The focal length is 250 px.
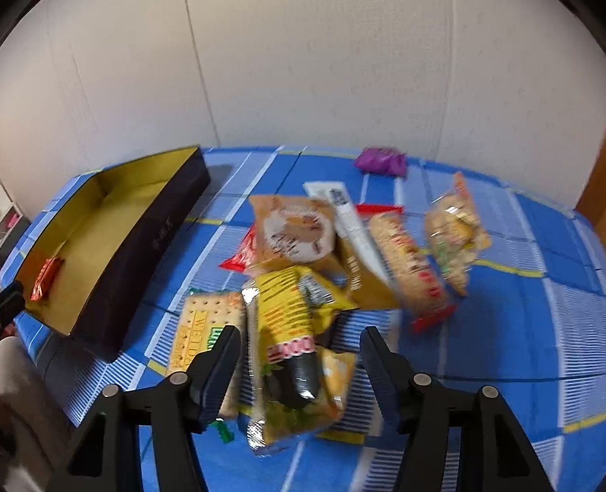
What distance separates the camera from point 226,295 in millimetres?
172

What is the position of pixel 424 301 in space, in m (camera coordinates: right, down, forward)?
(0.084, 0.037, 0.152)

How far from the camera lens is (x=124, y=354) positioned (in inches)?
6.14

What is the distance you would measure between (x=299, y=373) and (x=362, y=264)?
0.095m

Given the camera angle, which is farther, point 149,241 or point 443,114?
point 443,114

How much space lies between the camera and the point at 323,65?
30.3 cm

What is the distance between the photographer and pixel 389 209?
21.9 centimetres

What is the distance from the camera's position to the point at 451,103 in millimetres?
283

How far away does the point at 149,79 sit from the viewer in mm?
341

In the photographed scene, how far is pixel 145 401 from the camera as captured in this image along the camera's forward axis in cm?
5.7

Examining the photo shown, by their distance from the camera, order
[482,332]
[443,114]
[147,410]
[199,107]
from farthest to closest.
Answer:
[199,107]
[443,114]
[482,332]
[147,410]

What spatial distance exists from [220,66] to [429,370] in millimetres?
496

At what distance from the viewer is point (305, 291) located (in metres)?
0.144

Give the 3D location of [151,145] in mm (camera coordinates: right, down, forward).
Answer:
(-352, -243, 463)

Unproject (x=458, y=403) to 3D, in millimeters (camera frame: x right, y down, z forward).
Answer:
(53, 51, 57)

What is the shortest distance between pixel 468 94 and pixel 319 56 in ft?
0.768

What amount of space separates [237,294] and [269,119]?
1.104ft

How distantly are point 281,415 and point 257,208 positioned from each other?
0.155 metres

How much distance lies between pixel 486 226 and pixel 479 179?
0.110 metres

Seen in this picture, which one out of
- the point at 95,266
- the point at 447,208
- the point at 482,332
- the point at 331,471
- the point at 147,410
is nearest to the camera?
the point at 147,410

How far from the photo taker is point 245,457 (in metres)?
0.106

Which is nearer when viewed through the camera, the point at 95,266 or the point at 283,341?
the point at 283,341

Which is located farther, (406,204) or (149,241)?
(406,204)
